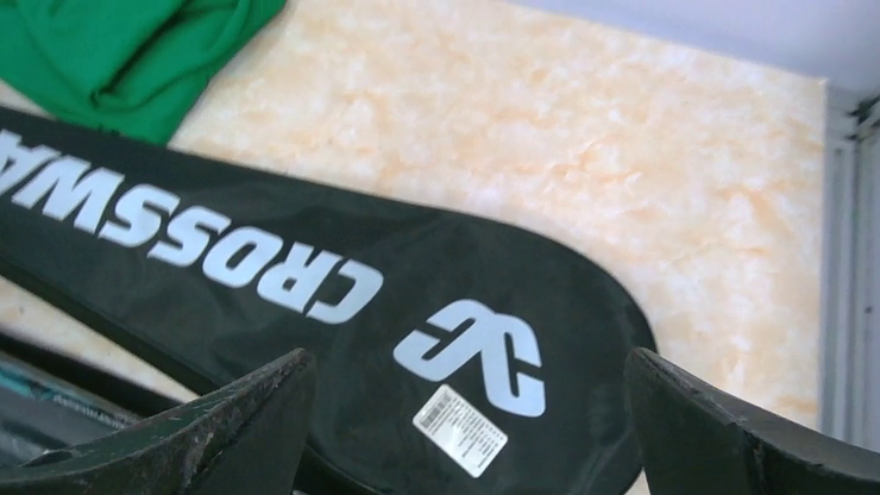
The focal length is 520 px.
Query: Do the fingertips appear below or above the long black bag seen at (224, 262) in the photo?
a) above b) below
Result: b
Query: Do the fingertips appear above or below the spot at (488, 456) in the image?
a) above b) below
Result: a
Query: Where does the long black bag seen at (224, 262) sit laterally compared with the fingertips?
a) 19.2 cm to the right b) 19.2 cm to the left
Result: b
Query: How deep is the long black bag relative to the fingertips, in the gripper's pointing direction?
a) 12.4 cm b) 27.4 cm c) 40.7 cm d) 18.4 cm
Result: d
